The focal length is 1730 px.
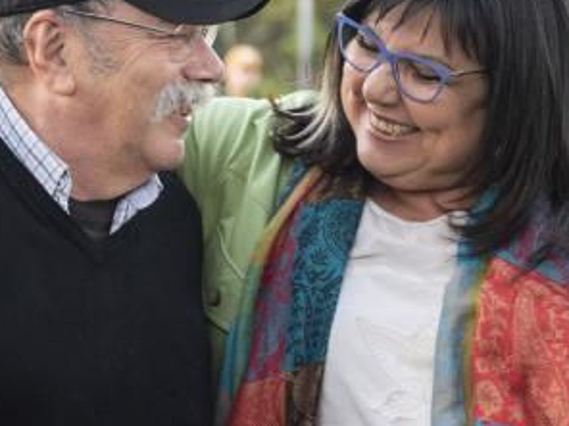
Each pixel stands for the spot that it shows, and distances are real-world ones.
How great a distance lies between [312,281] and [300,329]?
0.23 ft

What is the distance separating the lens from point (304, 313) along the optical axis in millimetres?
2457

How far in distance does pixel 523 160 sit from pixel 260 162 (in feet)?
1.40

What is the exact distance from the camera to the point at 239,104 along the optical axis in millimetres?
2755

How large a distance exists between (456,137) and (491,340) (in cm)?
30

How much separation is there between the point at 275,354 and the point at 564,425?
16.3 inches

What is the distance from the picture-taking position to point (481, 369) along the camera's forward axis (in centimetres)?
238

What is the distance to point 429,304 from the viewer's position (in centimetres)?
246

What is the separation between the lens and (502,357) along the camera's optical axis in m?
2.38

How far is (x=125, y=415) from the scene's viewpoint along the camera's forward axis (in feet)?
7.46

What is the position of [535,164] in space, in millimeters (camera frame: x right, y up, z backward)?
(357, 70, -2456)

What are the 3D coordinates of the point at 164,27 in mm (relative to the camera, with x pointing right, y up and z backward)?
(-162, 251, -2355)

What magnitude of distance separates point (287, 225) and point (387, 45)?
30 cm

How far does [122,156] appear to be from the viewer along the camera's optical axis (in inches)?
93.5

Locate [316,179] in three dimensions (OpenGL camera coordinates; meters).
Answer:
(0.05, 0.05, -2.56)

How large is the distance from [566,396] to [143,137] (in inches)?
26.7

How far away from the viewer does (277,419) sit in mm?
2423

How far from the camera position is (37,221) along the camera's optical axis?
2283 mm
